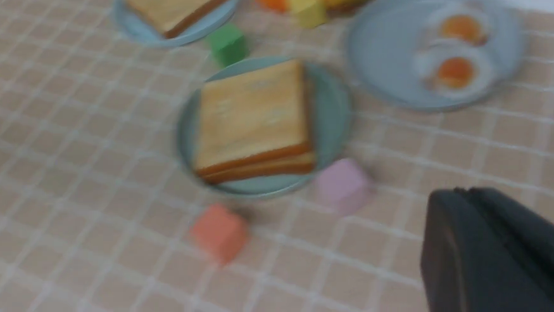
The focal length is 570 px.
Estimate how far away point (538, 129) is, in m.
0.555
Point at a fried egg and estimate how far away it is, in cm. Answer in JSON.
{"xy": [454, 66], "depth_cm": 61.0}
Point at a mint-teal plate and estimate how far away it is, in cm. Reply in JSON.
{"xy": [330, 100], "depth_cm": 62.1}
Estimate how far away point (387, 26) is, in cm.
68.6
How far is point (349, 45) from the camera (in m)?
0.664
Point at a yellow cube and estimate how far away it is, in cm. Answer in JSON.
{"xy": [304, 2], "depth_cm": 69.7}
